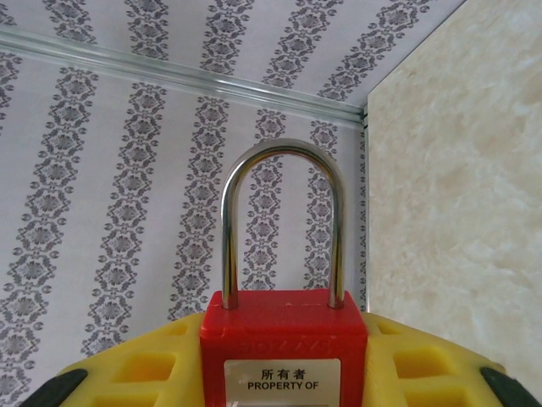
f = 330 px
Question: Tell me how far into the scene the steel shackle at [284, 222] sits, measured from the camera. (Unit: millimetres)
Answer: 724 millimetres

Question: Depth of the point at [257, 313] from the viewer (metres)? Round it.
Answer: 0.08 metres

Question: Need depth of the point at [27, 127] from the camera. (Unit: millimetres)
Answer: 613 millimetres

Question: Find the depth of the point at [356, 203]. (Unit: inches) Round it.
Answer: 31 inches

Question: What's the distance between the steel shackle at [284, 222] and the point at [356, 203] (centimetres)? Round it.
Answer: 19 centimetres

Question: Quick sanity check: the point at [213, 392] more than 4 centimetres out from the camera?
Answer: Yes

